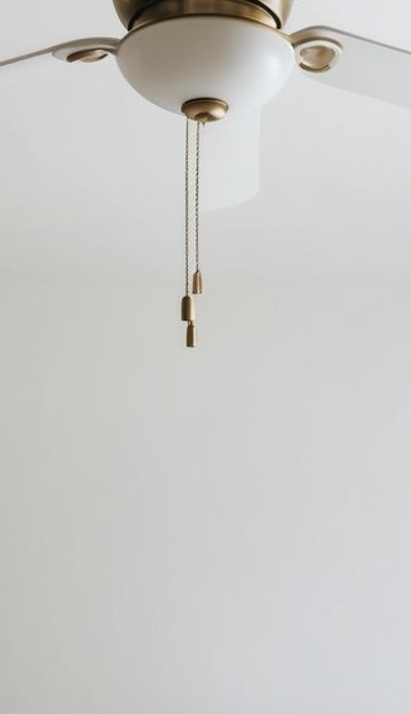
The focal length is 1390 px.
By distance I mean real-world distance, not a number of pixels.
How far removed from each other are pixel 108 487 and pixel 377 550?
0.84m

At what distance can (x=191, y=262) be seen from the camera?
419 cm

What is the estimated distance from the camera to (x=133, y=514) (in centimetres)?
428

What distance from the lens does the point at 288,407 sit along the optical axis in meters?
4.34

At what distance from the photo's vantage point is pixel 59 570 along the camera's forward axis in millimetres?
4249

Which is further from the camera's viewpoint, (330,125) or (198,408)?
(198,408)

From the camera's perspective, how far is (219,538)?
427 centimetres

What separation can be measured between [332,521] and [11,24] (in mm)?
2227

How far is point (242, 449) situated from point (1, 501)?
753 millimetres

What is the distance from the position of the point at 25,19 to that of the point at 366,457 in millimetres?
2214

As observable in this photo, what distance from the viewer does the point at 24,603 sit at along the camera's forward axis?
13.9 ft

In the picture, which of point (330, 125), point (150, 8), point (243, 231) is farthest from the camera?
point (243, 231)

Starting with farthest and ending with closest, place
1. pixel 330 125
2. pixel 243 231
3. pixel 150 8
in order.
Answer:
pixel 243 231
pixel 330 125
pixel 150 8

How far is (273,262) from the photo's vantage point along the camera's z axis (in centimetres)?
413

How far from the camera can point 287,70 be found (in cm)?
175

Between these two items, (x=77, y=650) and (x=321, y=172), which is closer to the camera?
(x=321, y=172)

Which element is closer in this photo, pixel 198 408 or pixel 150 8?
pixel 150 8

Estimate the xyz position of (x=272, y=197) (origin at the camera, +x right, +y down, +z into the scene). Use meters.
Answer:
(0.17, -0.40, 3.51)

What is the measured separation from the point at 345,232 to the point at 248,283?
594 mm

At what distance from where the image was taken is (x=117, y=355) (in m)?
4.35

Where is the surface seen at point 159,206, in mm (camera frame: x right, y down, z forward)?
(-118, -389, 3574)

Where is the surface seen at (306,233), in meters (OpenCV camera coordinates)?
(0.28, -0.34, 3.84)

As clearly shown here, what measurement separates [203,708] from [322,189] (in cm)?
166
